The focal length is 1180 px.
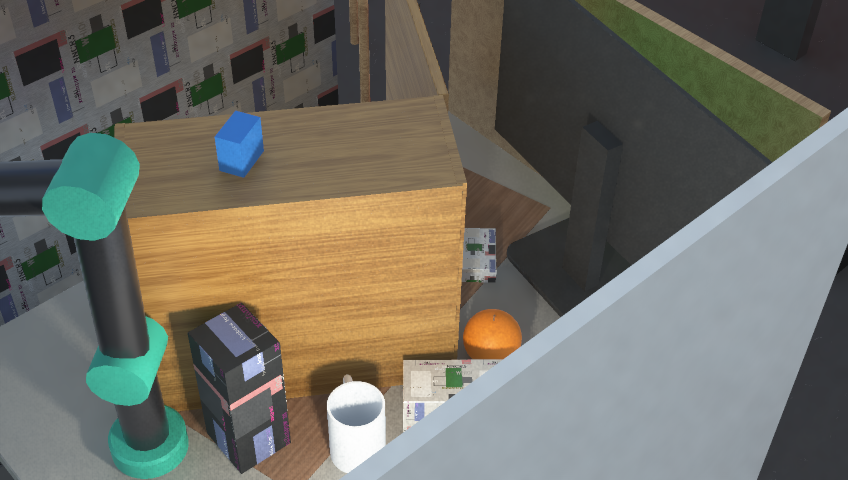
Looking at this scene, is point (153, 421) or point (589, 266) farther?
point (589, 266)

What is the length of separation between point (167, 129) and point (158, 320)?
23.2 cm

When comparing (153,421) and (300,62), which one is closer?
(153,421)

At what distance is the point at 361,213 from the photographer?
53.74 inches

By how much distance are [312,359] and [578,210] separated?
42.4 cm

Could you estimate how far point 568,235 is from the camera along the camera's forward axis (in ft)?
5.57

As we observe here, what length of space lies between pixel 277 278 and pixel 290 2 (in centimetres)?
80.8

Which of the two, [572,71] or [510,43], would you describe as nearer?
[572,71]

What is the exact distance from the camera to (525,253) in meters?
1.77

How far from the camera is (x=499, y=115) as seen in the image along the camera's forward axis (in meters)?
1.80

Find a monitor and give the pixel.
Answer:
(605, 147)

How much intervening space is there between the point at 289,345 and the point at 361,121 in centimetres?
30.3

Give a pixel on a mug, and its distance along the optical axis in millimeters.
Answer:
(355,411), 1522 millimeters

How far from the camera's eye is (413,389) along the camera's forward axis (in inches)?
59.43

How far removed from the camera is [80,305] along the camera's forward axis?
169.8 centimetres

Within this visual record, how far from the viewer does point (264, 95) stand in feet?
7.09

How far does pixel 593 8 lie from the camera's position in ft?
5.71

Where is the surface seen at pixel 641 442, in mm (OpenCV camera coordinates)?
(251, 233, 1364)

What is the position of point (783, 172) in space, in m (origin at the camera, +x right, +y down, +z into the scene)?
(0.367, -0.069, 1.209)
